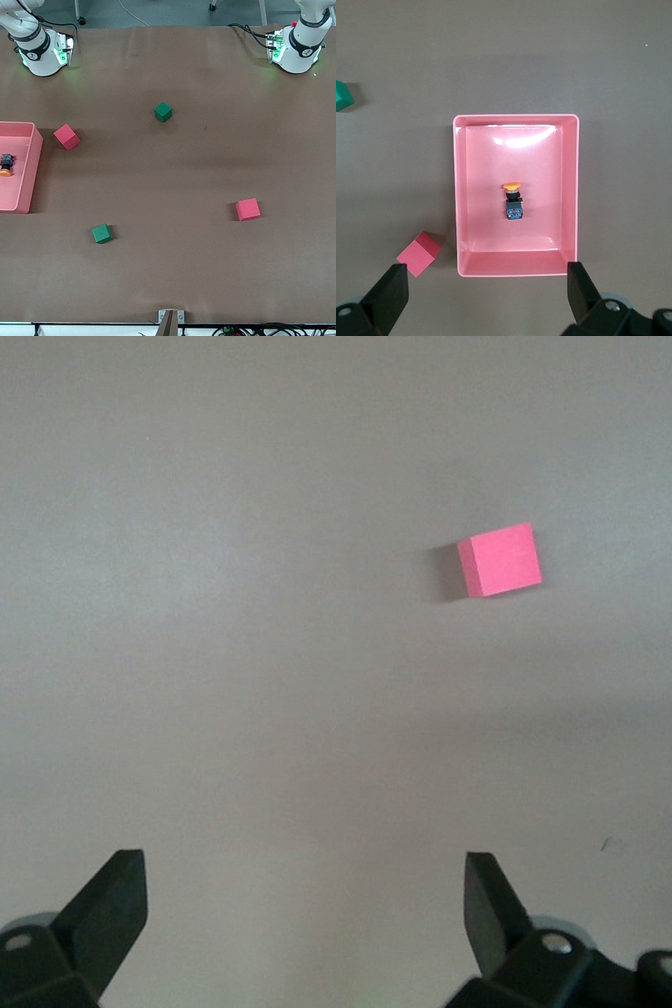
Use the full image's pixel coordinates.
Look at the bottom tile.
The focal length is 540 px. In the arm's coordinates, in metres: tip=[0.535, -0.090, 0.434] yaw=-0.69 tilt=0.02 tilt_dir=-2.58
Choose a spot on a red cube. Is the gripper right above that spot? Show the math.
Red cube: at (498, 561)
Spot straight below the gripper: (332, 692)
Error right in the image: about 0.163 m
Error up in the image: about 0.133 m
Image right, in the arm's axes = (cos(yaw), sin(yaw)) = (cos(-0.69), sin(-0.69)) = (0.771, -0.637)
Image up, in the arm's axes = (-sin(yaw), cos(yaw)) = (0.637, 0.771)
Move = error right * image right + error up * image up = 0.163 * (0.771, -0.637) + 0.133 * (0.637, 0.771) = (0.210, -0.001) m
Target = tip + move = (0.535, -0.090) + (0.210, -0.001) = (0.745, -0.091) m
Length of the move = sqrt(0.210^2 + (-0.001)^2) = 0.210 m
Lined up (within 0.02 m)? 0.210 >= 0.02, so no
